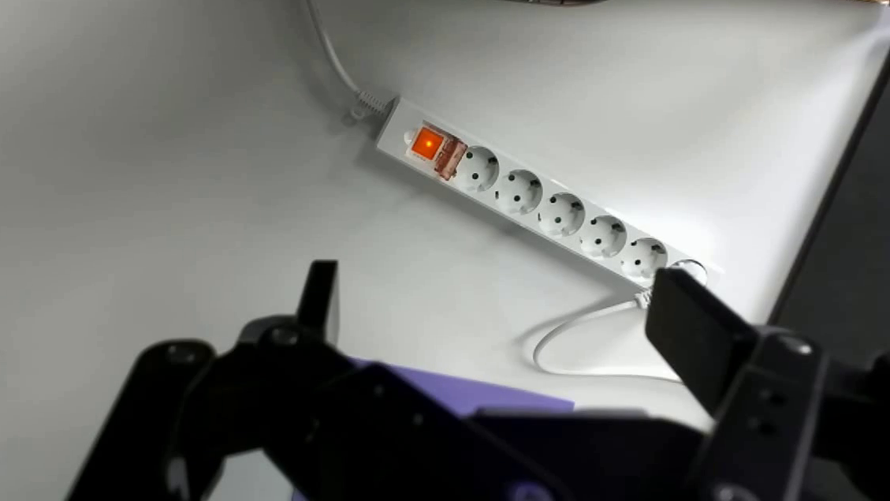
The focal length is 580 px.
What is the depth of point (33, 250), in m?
0.535
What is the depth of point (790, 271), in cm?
54.5
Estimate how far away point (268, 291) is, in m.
0.548
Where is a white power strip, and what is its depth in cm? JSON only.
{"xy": [439, 151], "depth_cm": 48.4}
